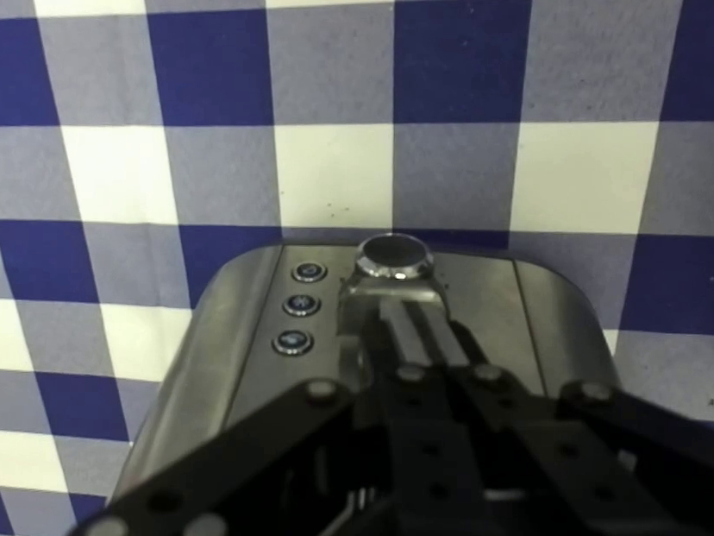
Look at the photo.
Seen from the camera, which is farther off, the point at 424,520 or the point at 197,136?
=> The point at 197,136
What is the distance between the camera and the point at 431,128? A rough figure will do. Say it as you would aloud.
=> Twenty-three centimetres
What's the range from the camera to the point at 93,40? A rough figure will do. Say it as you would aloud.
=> Twenty-two centimetres
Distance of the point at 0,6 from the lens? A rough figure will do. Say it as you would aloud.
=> Twenty-two centimetres
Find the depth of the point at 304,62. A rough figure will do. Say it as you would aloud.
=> Twenty-two centimetres
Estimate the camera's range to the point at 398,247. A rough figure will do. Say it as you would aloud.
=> Twenty centimetres
